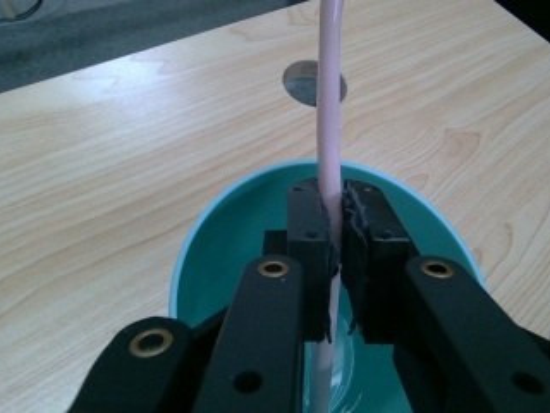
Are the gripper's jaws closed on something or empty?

Closed on something.

Of the point at (16, 393) and the point at (313, 81), which one is farther from the camera?

point at (313, 81)

Please determine how far apart the point at (43, 264) and the mug at (222, 250) are. In cm, please.

11.9

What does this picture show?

A black gripper holds a thin pale pink rod over a round teal container on a light wood-grain table.

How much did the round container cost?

Can't tell from the photo.

Camera distance of the point at (217, 85), in cm?

26.6

From the camera's point of view, which is nearer: the mug at (222, 250) or the point at (7, 262)?

mug at (222, 250)

